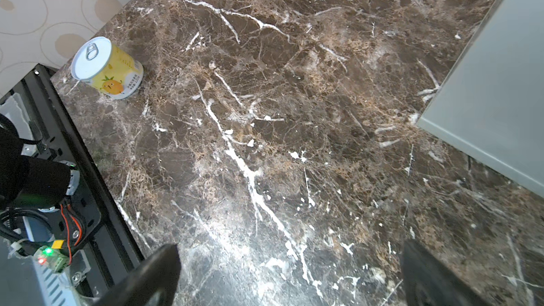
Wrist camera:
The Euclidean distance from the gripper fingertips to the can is 40 cm.
